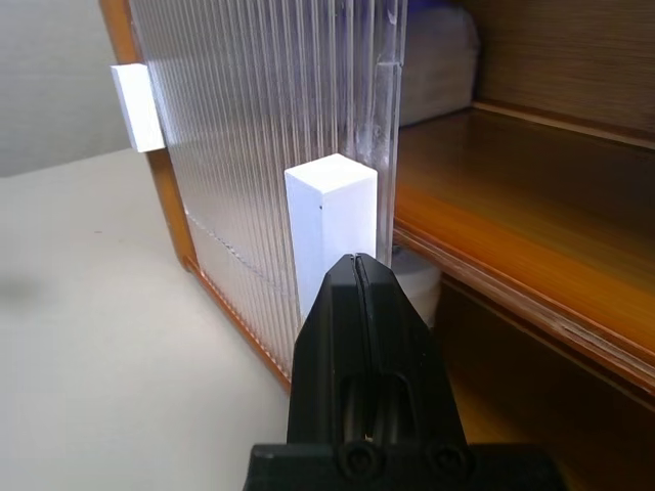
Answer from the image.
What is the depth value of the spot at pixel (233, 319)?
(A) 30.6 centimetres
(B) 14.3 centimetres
A
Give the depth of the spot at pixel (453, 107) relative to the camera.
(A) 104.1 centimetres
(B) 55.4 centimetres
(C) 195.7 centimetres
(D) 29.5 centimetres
D
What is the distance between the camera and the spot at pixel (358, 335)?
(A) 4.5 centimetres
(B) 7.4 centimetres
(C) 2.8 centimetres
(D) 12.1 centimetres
B
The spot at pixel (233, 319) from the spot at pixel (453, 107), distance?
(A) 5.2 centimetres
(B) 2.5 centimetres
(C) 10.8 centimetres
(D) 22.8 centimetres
D
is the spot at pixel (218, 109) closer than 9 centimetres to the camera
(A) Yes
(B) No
B
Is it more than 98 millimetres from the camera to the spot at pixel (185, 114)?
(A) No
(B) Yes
B
